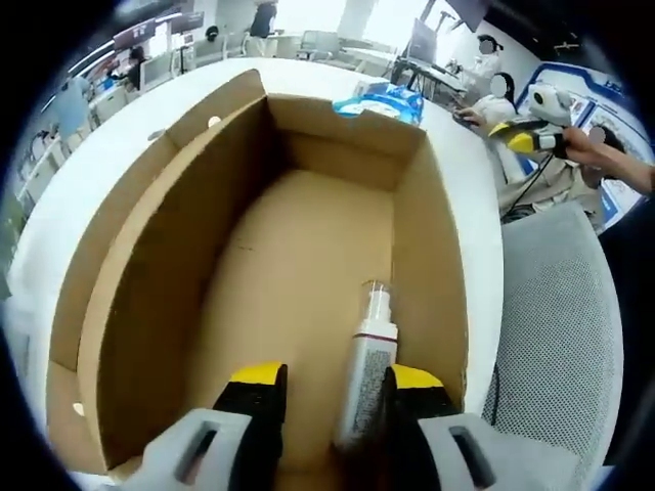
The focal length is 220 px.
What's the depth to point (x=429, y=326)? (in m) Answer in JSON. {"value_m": 0.108}
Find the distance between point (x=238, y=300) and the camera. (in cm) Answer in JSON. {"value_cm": 15.1}
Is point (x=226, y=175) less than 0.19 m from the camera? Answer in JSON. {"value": true}
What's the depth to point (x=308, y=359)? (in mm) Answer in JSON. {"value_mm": 143}
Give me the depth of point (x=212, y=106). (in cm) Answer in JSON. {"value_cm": 15.5}
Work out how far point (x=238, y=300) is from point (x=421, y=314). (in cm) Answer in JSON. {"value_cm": 12.9}
